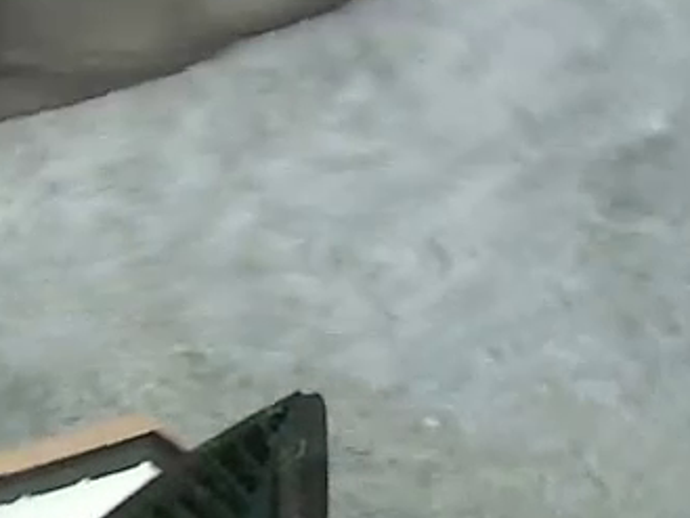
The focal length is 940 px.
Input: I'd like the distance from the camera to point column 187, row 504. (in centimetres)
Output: ~10.9 cm.
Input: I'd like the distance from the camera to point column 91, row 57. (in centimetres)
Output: ~19.6 cm.
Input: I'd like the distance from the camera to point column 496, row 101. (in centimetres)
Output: ~19.7 cm.
